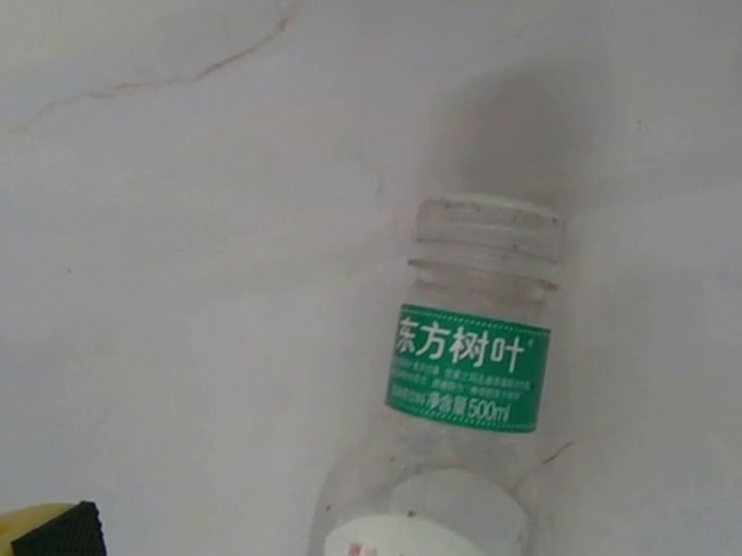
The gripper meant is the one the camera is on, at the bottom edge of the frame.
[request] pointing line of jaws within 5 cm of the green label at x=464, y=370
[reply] Yes.
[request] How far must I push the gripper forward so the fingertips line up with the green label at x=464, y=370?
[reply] About 72 mm.
